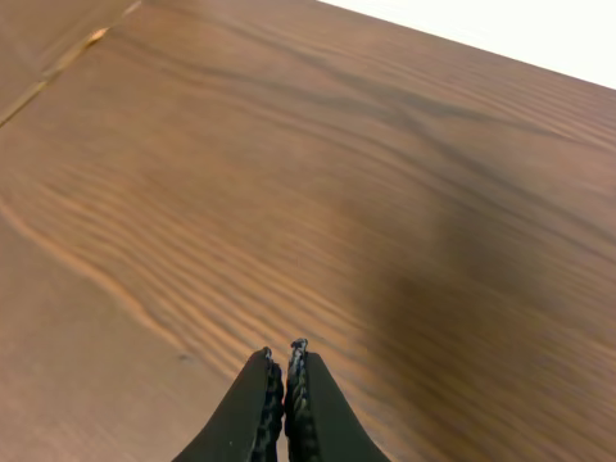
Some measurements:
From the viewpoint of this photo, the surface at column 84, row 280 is 31.0 cm away.
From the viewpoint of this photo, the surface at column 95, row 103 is 39.9 cm away.
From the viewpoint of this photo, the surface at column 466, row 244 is 30.1 cm away.
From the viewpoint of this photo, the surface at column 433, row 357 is 26.7 cm away.
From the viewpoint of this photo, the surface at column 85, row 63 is 42.9 cm away.
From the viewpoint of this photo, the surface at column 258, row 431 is 6.9 cm away.
